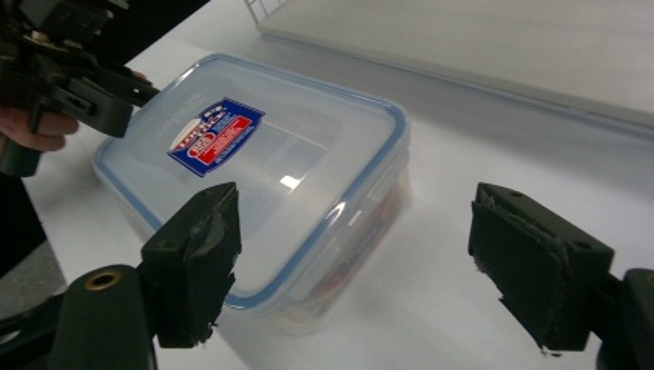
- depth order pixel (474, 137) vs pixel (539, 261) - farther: Pixel (474, 137).
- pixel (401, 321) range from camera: 17.6 cm.
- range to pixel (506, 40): 25.8 cm.
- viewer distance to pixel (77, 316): 5.3 cm.
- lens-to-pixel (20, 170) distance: 27.2 cm.
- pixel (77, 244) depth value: 28.5 cm.
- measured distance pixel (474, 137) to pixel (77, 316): 22.7 cm.
